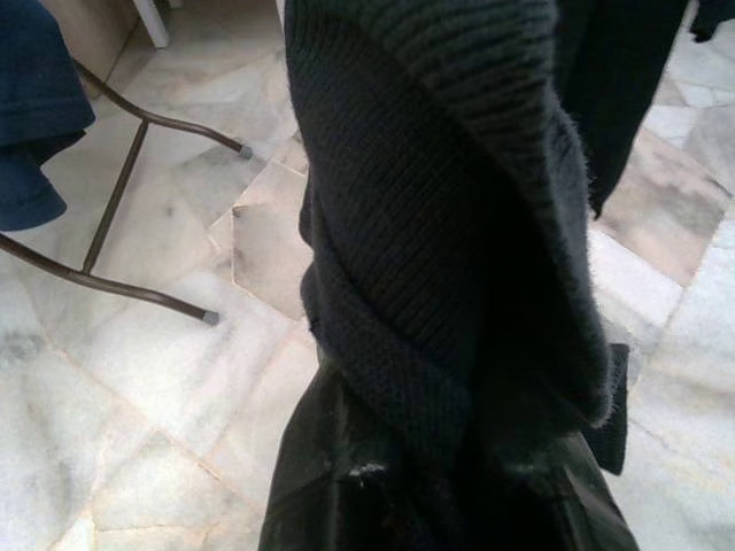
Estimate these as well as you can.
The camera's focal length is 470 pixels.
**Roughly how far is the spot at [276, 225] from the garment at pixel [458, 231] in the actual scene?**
~94.9 cm.

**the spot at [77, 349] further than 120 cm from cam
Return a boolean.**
False

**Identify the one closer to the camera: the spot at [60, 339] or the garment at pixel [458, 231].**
The garment at pixel [458, 231].

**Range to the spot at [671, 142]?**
~107.6 cm.

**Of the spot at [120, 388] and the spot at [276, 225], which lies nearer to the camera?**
The spot at [120, 388].

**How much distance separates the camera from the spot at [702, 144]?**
~106.9 cm.

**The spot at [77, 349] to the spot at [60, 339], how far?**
~4.6 cm.

